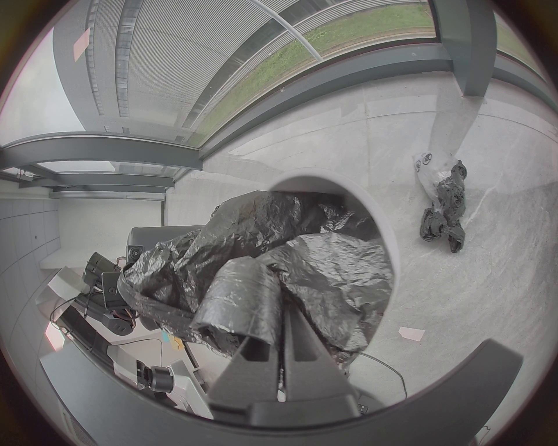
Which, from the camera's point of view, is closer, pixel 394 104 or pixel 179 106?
pixel 394 104

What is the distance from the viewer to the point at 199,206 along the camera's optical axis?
1.13 m

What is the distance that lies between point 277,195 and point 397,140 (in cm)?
31.1

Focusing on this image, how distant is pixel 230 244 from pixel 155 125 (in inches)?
37.75

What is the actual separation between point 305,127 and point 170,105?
60.1 centimetres

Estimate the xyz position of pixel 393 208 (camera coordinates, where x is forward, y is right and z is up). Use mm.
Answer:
(288, 254, 36)

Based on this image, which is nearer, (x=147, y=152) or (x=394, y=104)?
(x=394, y=104)

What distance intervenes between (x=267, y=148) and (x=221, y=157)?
42.2cm

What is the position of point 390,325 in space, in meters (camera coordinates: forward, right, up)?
(0.271, 0.268, -0.245)

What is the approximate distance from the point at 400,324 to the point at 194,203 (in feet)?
4.92

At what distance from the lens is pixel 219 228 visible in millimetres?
146

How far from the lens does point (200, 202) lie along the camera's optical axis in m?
1.10

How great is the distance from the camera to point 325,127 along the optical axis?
0.38 metres

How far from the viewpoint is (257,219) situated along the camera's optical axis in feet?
0.53

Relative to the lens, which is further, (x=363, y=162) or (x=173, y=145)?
(x=173, y=145)

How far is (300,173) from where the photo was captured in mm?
169

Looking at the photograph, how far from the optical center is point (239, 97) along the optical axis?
0.49m

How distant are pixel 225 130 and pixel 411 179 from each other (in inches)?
32.57

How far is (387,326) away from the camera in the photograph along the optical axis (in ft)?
0.90

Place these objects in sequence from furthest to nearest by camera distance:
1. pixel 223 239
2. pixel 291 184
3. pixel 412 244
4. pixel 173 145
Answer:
1. pixel 173 145
2. pixel 412 244
3. pixel 291 184
4. pixel 223 239

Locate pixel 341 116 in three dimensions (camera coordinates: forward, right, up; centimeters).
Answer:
(34.2, 16.9, 29.4)

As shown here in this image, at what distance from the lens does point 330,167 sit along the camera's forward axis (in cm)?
37.7

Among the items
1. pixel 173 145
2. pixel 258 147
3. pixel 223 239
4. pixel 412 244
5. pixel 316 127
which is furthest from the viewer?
pixel 173 145
